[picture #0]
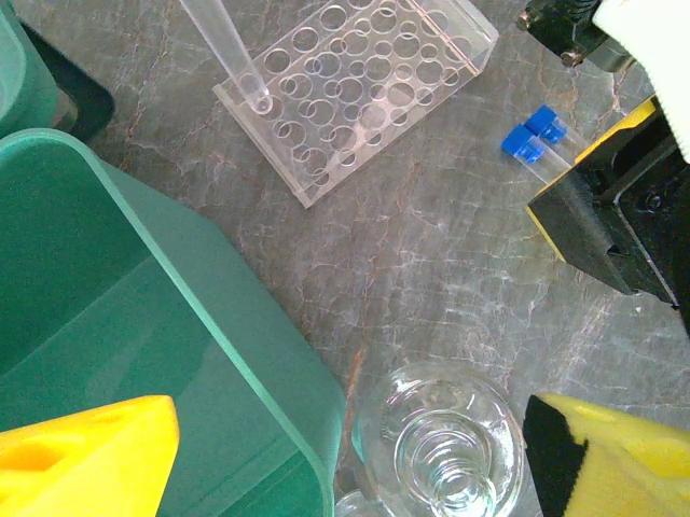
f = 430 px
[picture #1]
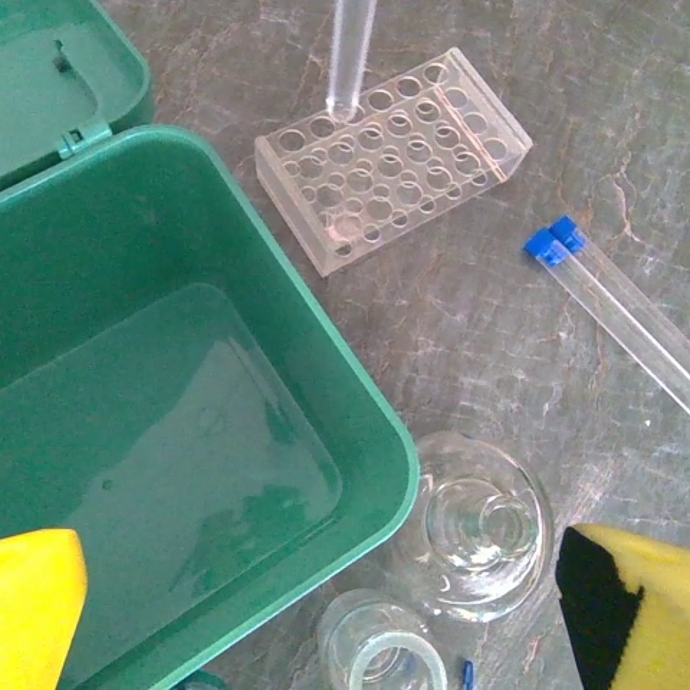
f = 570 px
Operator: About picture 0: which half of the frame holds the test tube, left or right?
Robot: Left.
